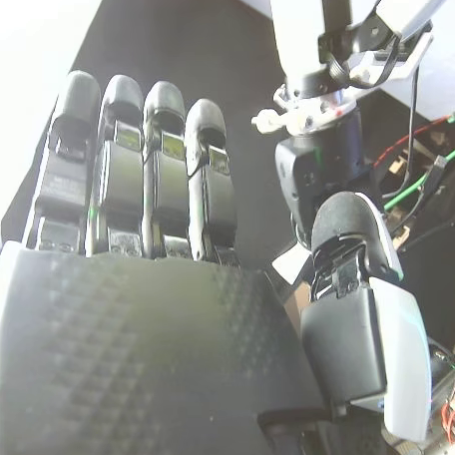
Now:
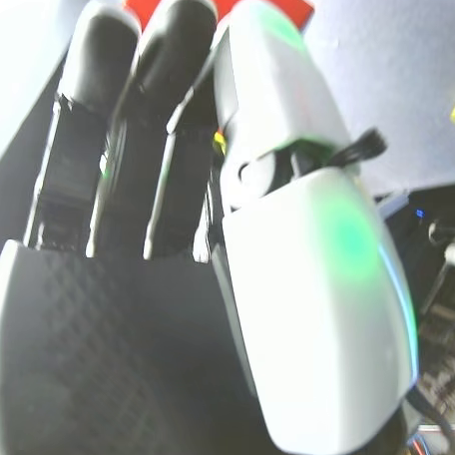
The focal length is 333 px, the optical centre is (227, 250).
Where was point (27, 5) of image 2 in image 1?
out of view
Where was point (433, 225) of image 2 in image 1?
out of view
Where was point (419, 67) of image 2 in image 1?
out of view
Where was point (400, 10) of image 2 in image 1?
out of view
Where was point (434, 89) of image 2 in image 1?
out of view
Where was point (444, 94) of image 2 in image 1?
out of view
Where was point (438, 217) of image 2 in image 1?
out of view
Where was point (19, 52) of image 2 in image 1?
out of view
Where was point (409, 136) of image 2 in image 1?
out of view
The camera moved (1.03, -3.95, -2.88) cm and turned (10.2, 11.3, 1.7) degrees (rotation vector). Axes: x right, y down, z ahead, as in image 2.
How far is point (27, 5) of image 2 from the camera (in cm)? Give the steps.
Match in image 1: out of view, so can't triangulate
Depth ≈ 44.7 cm
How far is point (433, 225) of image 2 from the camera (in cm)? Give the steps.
Match in image 1: out of view, so can't triangulate
Depth ≈ 137.1 cm
